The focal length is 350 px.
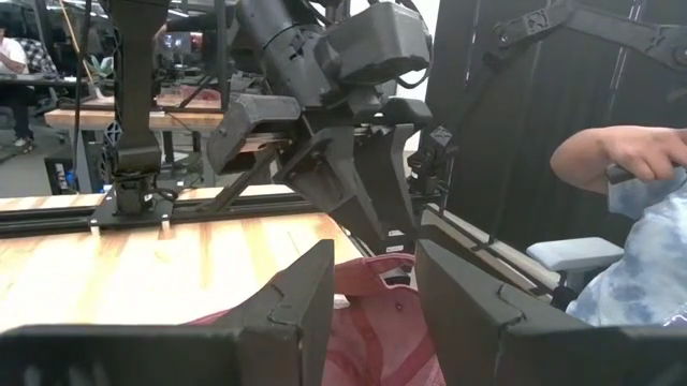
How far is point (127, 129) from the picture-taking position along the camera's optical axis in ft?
1.782

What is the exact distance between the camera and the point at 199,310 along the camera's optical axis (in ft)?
1.399

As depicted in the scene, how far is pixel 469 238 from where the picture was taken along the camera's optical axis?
2498mm

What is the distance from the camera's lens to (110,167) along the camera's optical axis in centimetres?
57.2

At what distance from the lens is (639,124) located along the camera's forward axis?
1592 millimetres

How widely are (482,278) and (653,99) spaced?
202.5 cm

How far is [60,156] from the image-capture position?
7.275ft

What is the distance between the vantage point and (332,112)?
0.224 meters

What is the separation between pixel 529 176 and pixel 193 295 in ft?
7.047

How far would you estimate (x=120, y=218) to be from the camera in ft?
1.967

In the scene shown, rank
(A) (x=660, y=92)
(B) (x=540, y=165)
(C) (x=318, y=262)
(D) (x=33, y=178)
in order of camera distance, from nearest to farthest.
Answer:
(C) (x=318, y=262), (A) (x=660, y=92), (B) (x=540, y=165), (D) (x=33, y=178)

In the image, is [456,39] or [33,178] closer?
[456,39]

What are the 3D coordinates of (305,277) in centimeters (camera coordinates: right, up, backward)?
(-0.9, -1.8, -7.7)

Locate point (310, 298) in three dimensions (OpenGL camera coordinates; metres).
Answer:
(-0.007, -0.020, -0.067)

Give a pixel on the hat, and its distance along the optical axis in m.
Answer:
(375, 322), 0.301 m

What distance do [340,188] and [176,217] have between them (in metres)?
0.519

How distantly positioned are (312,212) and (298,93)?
0.524m
